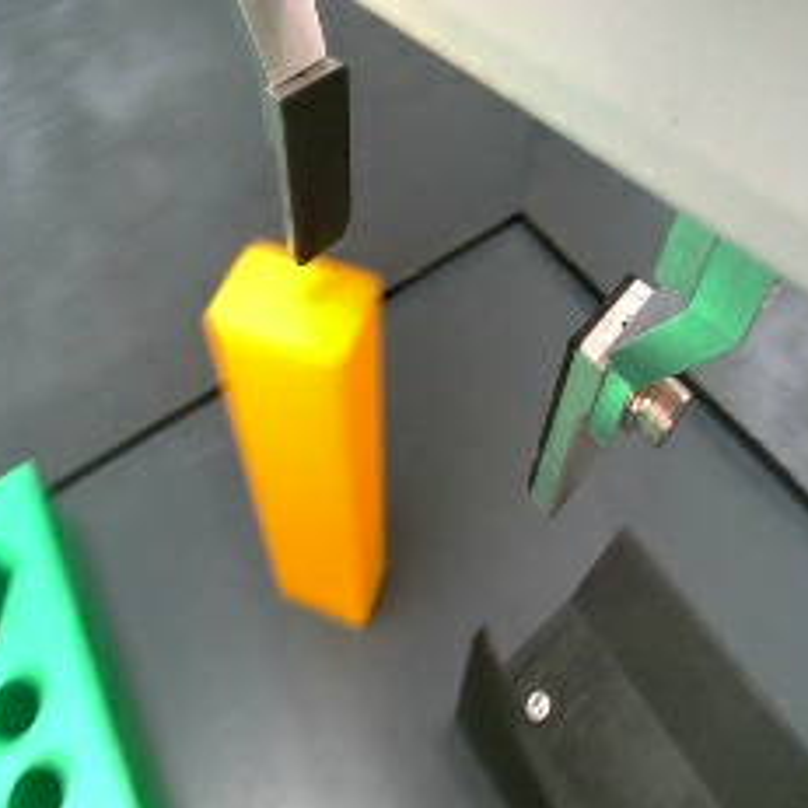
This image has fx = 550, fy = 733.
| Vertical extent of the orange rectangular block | 15.0 centimetres |
